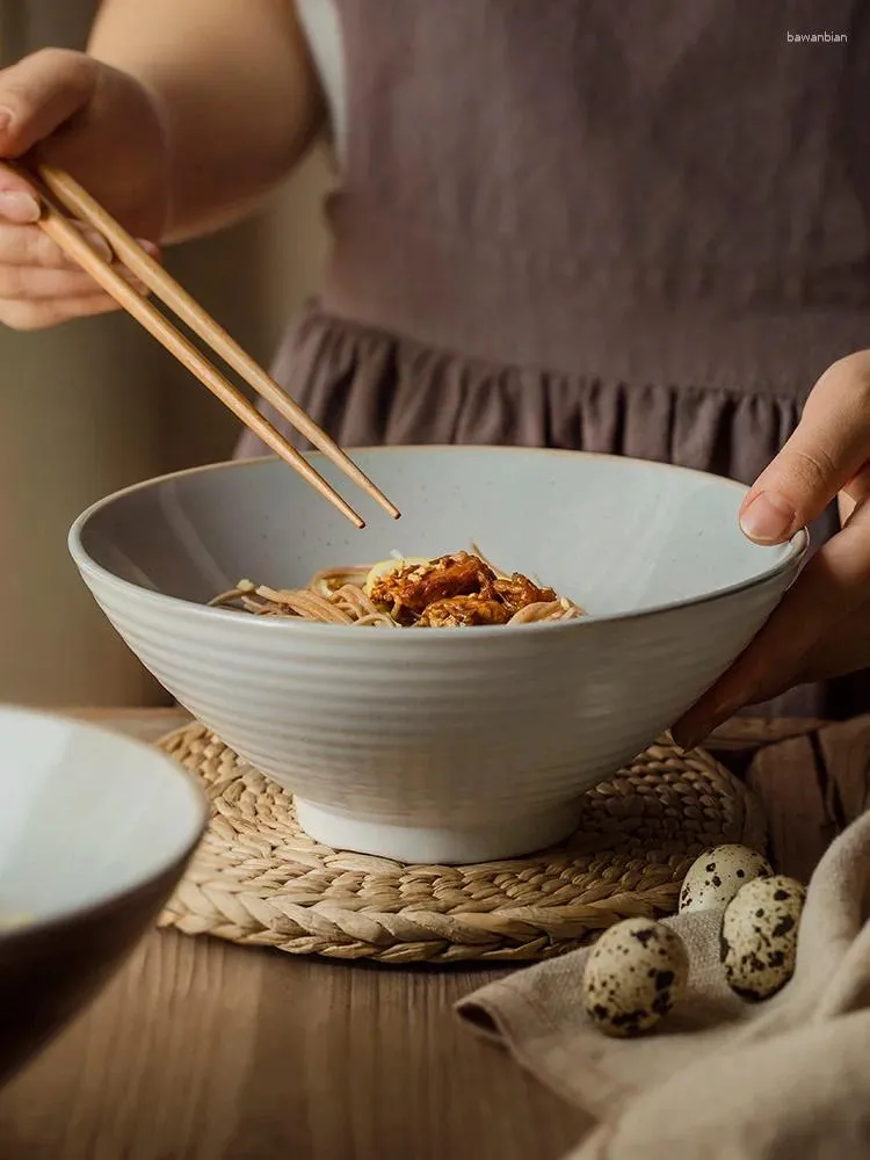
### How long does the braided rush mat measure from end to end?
0.164 m

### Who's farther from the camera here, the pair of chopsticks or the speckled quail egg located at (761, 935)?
The pair of chopsticks

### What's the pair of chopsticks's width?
0.017 m

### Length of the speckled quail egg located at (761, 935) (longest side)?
0.032 m

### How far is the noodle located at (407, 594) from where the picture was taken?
0.727 m

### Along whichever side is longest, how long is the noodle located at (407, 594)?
0.112 m

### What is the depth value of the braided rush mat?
0.641 m

